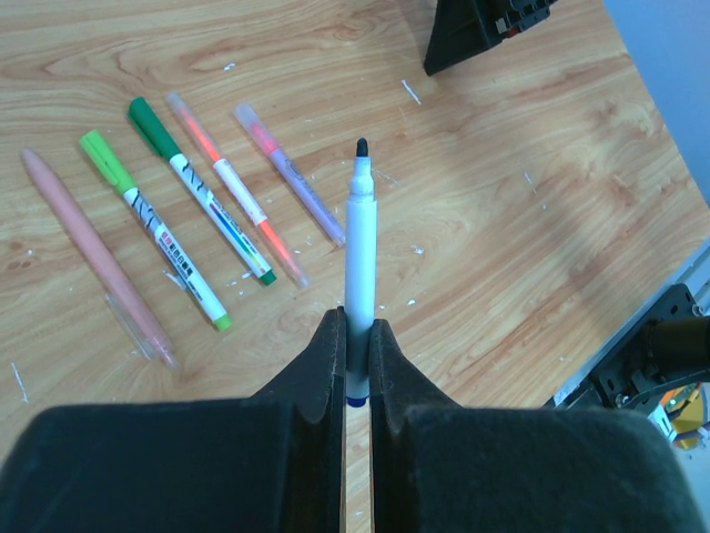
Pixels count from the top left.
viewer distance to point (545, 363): 38.2 cm.
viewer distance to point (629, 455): 3.1 cm.
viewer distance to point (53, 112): 25.4 cm.
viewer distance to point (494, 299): 37.2 cm.
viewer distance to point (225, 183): 28.7 cm.
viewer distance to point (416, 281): 34.1 cm.
